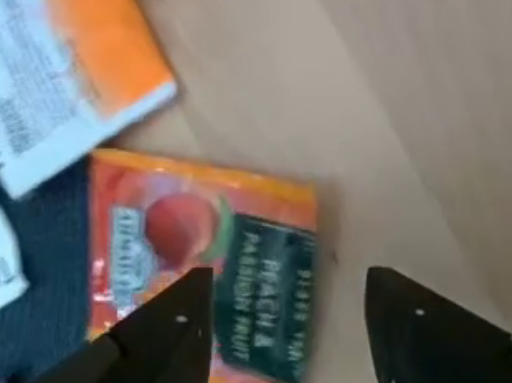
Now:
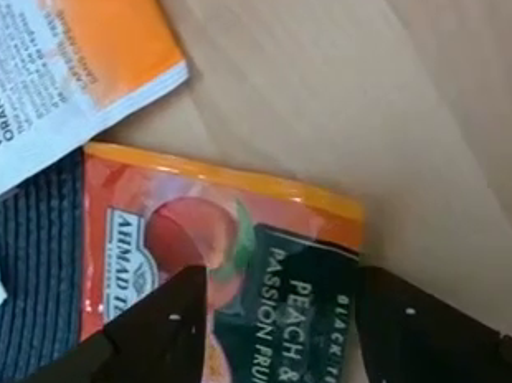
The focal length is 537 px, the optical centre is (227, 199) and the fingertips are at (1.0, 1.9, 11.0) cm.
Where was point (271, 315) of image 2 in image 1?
[247, 289]
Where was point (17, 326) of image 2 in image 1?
[36, 312]
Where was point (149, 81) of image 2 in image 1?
[144, 97]
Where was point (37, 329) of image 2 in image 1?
[53, 314]
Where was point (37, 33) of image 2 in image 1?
[51, 58]
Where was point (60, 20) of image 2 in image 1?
[70, 47]
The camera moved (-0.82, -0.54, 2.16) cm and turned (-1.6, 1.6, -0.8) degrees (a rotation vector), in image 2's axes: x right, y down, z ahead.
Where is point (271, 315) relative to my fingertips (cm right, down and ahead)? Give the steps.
Same point in image 1: (247, 289)
Lens distortion: small
Without the rotation = (247, 289) rotated by (1.6, -1.6, 0.8) degrees = (231, 274)
Parallax in y = 274 - 315 = -41 px
Pixels from centre = 274 - 199 = 75 px
Depth = (focal length * move down - pixels from centre * move ahead) / parallax = (537 * (-0.54) - 75 * 2.16) / (-41) = (-289.98 - 162) / (-41) = -451.98 / (-41) = 11.0 cm
Right of the camera = (x - centre x) * depth / focal length = (271 - 227) * 11.0 / 537 = 0.9 cm
Down from the camera = (y - centre y) * depth / focal length = (315 - 199) * 11.0 / 537 = 2.4 cm
From the fingertips = (right, down, depth) - fingertips = (0.9, 2.4, 11.0) - (1.0, 1.9, 11.0) = (-0.1, 0.5, 0.0) cm
Is that point where the fingertips would close? yes
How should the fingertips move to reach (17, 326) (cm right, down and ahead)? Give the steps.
Same point in image 1: (36, 312)
Lens distortion: small
Without the rotation = (36, 312) rotated by (1.6, -1.6, 0.8) degrees = (19, 295)
Parallax in y = 295 - 326 = -31 px
Pixels from centre = 295 - 199 = 96 px
Depth = (focal length * move down - pixels from centre * move ahead) / parallax = (537 * (-0.54) - 96 * 2.16) / (-31) = (-289.98 - 207.36) / (-31) = -497.34 / (-31) = 16.0 cm
Right of the camera = (x - centre x) * depth / focal length = (17 - 227) * 16.0 / 537 = -6.3 cm
Down from the camera = (y - centre y) * depth / focal length = (326 - 199) * 16.0 / 537 = 3.8 cm
From the fingertips = (right, down, depth) - fingertips = (-6.3, 3.8, 16.0) - (1.0, 1.9, 11.0) = (-7.3, 1.9, 5.0) cm
Is that point where the fingertips would close? no
